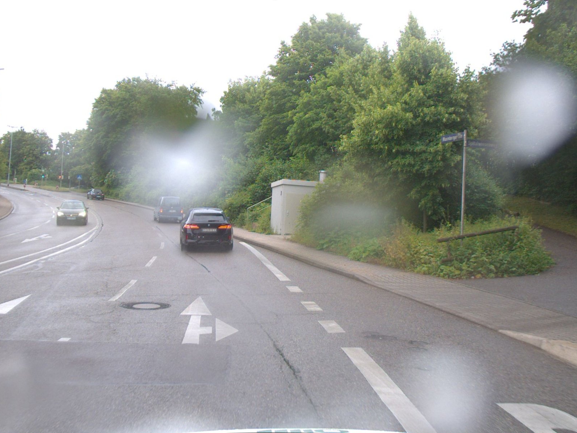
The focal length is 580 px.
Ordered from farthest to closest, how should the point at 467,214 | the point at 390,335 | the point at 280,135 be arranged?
the point at 280,135
the point at 467,214
the point at 390,335

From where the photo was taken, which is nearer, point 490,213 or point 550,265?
point 550,265

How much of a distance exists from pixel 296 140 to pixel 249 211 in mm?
7971

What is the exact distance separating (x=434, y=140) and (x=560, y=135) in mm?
9338

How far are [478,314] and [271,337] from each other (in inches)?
143

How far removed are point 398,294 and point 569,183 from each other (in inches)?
663

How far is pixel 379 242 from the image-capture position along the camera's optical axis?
17574 mm

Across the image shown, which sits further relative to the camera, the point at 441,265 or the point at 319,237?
the point at 319,237

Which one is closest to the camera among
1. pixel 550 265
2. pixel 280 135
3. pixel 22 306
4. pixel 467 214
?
pixel 22 306

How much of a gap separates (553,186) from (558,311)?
18.4m

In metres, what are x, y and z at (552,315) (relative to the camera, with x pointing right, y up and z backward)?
(4.23, -1.52, -9.46)

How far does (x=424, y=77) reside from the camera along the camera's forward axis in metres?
19.0

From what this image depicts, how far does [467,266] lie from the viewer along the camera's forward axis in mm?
14378

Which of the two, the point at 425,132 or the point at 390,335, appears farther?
the point at 425,132

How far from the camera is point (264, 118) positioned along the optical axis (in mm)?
51729

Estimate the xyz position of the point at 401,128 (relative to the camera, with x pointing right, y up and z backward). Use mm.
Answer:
(3472, 2581, -17968)

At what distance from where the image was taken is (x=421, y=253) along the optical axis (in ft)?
50.7

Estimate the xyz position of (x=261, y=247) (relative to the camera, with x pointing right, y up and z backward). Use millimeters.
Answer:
(-1023, -1132, -22542)

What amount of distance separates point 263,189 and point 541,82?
1844 cm

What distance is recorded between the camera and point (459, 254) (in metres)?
14.8

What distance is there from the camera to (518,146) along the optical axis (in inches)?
1076

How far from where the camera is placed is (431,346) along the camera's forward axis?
713 cm

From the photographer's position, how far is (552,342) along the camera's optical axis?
7151mm
